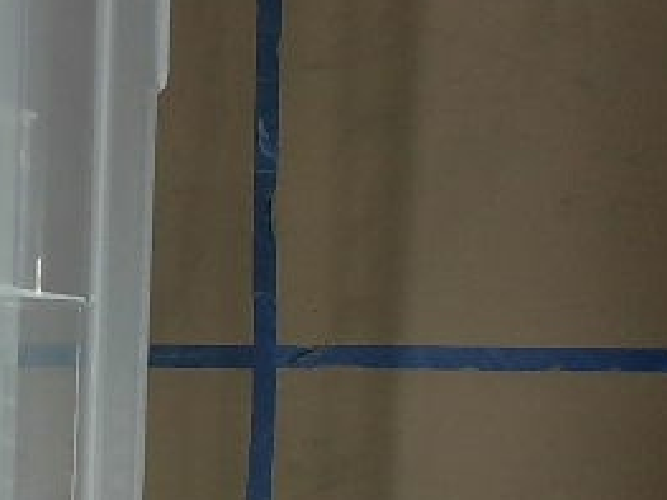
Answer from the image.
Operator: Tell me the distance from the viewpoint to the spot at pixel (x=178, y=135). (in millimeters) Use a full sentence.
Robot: The distance between the lens and the spot at pixel (x=178, y=135) is 484 millimeters.
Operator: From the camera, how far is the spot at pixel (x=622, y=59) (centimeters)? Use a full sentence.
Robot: From the viewpoint of this photo, the spot at pixel (x=622, y=59) is 51.1 centimeters away.
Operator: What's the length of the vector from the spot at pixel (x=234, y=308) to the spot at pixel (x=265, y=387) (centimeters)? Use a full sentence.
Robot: The actual distance between the spot at pixel (x=234, y=308) and the spot at pixel (x=265, y=387) is close to 3.6 centimeters.
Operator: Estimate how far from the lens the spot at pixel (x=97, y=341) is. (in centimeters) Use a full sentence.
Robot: Along the camera's viewing axis, the spot at pixel (x=97, y=341) is 31.4 centimeters out.
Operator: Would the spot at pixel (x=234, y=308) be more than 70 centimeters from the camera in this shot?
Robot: no
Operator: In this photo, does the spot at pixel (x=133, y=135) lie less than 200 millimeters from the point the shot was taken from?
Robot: no
